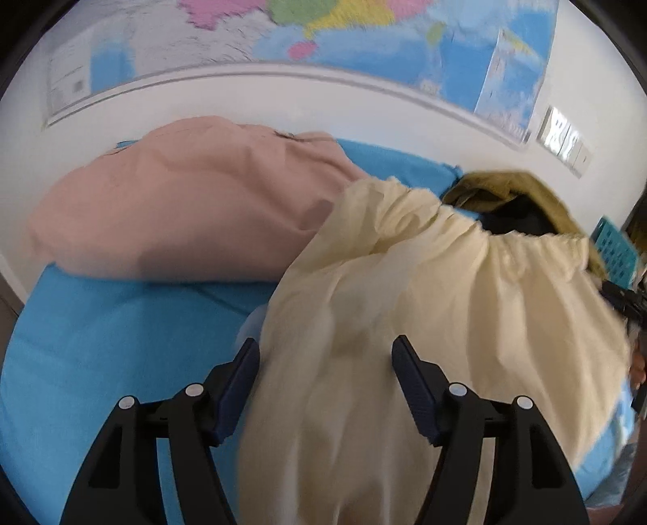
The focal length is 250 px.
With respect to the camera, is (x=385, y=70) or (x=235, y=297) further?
(x=385, y=70)

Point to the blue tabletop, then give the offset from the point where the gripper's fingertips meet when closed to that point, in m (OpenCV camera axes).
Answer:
(113,323), offset (-0.157, 0.000, 0.002)

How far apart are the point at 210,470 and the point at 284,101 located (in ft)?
1.23

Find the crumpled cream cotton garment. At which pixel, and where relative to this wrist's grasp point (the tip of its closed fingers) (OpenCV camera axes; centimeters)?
(425, 323), offset (5.6, -0.9, -0.2)

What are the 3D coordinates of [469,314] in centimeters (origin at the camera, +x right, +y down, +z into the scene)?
(9.4, 2.4, 14.1)

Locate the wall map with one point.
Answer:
(364, 45)

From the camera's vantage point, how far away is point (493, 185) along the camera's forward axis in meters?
0.30

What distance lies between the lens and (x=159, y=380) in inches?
4.73

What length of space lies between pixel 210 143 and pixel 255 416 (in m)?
0.25

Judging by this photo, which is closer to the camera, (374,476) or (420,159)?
(374,476)

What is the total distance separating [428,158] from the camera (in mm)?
358

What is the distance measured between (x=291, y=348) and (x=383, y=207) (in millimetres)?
111

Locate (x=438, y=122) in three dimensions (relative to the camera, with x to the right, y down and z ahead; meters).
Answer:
(0.180, -0.245, 0.308)

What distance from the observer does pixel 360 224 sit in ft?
0.52

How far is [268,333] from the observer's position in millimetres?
121

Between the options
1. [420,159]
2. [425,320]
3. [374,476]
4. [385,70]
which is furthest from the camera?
[420,159]

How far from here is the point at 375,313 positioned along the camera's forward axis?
125 mm

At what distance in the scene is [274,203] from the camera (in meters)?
0.20

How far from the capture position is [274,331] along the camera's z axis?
0.395 ft

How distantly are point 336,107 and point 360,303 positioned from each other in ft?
1.00
